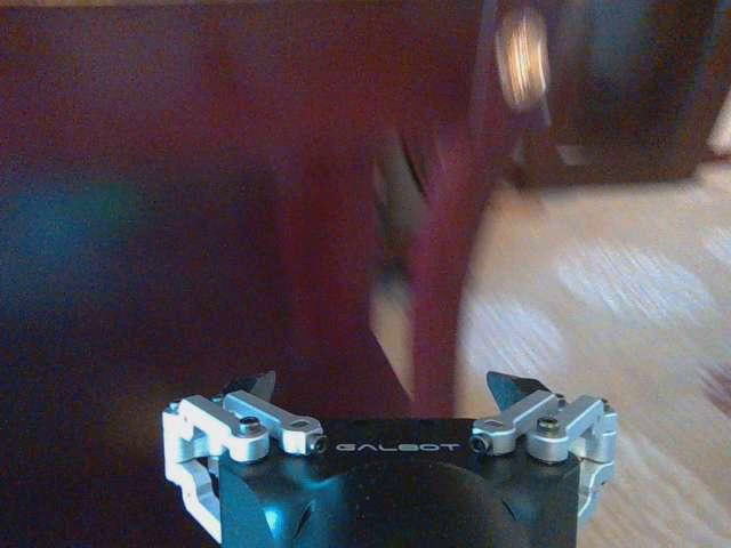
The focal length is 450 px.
<question>How far from pixel (x=627, y=112) is pixel (x=674, y=158) (m)? Leave out the unit.</question>
<answer>0.3</answer>
<question>What is the distance between the camera and pixel (x=674, y=158) (m)? Leave out the unit.</question>
<answer>1.7</answer>
<question>Let me know the depth of pixel (x=698, y=22). Measure in m. Leave out the unit.</question>
<answer>1.4</answer>
<question>Please compute the straight-line distance between pixel (x=651, y=500) and pixel (x=599, y=167). Measure in m. Leave out the unit.</question>
<answer>1.3</answer>
<question>Does pixel (x=599, y=167) or pixel (x=651, y=500) sit farther from the camera?</question>
<answer>pixel (x=599, y=167)</answer>
<question>How far from the camera would you say pixel (x=627, y=112) is (m)? Leave out the unit.</question>
<answer>1.6</answer>
